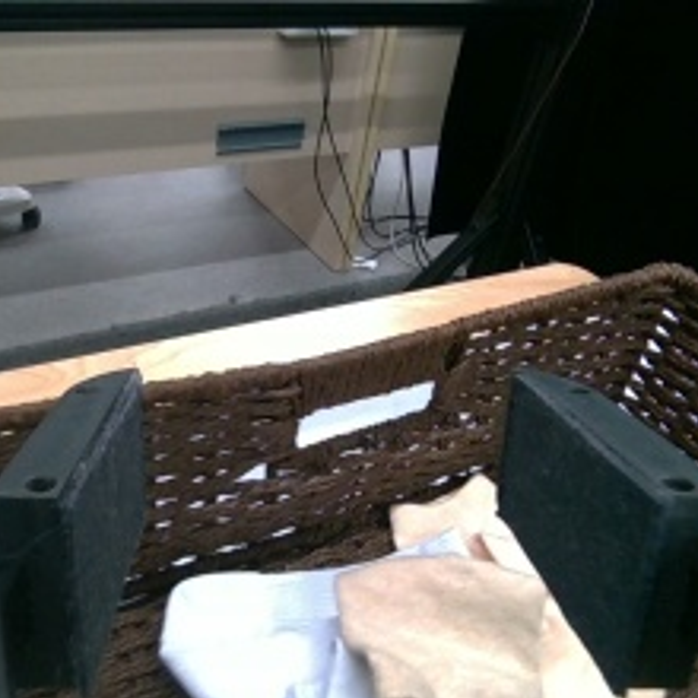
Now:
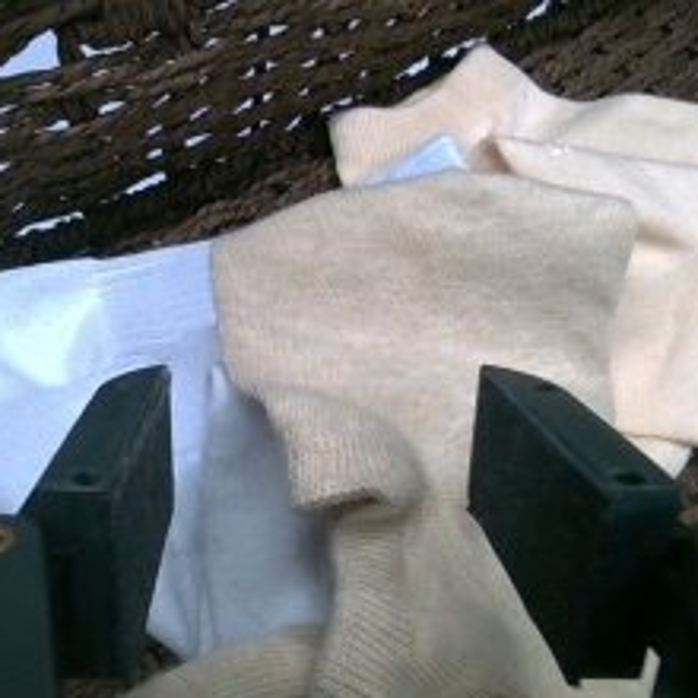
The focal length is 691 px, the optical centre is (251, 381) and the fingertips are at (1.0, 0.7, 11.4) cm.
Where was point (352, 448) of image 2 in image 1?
[405, 680]
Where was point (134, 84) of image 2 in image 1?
[298, 488]
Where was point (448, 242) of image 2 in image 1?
[452, 590]
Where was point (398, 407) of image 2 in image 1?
[425, 670]
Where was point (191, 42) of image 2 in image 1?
[326, 471]
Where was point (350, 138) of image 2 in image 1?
[401, 520]
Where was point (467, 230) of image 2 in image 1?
[462, 585]
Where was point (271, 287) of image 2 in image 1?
[364, 601]
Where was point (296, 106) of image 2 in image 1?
[372, 498]
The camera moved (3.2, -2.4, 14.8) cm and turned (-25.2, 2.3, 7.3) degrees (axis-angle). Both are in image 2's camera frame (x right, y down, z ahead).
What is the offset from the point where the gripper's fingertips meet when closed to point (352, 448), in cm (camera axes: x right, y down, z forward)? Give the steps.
Match in image 1: (405, 680)
Lens distortion: small
Corrected for the turn = (405, 680) rotated by (25.2, -2.3, -7.3) degrees = (380, 341)
Parallax in y = 341 - 448 = -107 px
Pixels from centre = 341 - 381 = -40 px
Depth = (focal length · move down - pixels from centre · move ahead) / parallax = (691 · (-2.4) - (-40) · 14.8) / (-107) = (-1658.4 - (-592)) / (-107) = -1066.4 / (-107) = 10.0 cm
Right of the camera = (x - centre x) · depth / focal length = (352 - 251) · 10.0 / 691 = 1.5 cm
Down from the camera = (y - centre y) · depth / focal length = (448 - 381) · 10.0 / 691 = 1.0 cm
From the fingertips = (right, down, depth) - fingertips = (1.5, 1.0, 10.0) - (1.0, 0.7, 11.4) = (0.5, 0.3, -1.4) cm
Is that point where the fingertips would close? yes
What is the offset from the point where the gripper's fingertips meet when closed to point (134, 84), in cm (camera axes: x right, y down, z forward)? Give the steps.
Match in image 1: (298, 488)
Lens distortion: small
Corrected for the turn = (298, 488) rotated by (25.2, -2.3, -7.3) degrees = (264, 173)
Parallax in x = 264 - 134 = 130 px
Pixels from centre = 264 - 251 = 13 px
Depth = (focal length · move right - pixels from centre · move ahead) / parallax = (691 · 3.2 - 13 · 14.8) / 130 = (2211.2 - 192.4) / 130 = 2018.8 / 130 = 15.5 cm
Right of the camera = (x - centre x) · depth / focal length = (134 - 251) · 15.5 / 691 = -2.6 cm
Down from the camera = (y - centre y) · depth / focal length = (84 - 381) · 15.5 / 691 = -6.7 cm
From the fingertips = (right, down, depth) - fingertips = (-2.6, -6.7, 15.5) - (1.0, 0.7, 11.4) = (-3.6, -7.4, 4.1) cm
Is that point where the fingertips would close? no
